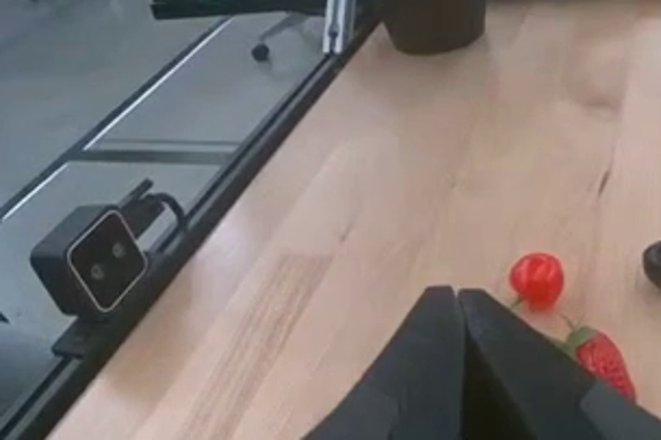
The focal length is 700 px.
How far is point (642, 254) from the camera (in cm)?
32.8
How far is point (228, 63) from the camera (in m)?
3.442
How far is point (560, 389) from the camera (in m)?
0.070
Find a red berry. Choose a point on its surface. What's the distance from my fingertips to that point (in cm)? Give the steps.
Where the fingertips would meet: at (464, 329), depth ~ 10.9 cm
Red berry: at (536, 272), depth ~ 32.7 cm
Ahead = object depth - fingertip depth = 32.7 - 10.9 = 21.8 cm
Right of the fingertips ~ 5.5 cm
Down from the fingertips ~ 1.0 cm
Total distance = sqrt(ahead**2 + right**2 + down**2) = sqrt(21.8**2 + 5.5**2 + 1.0**2) = 22.5 cm
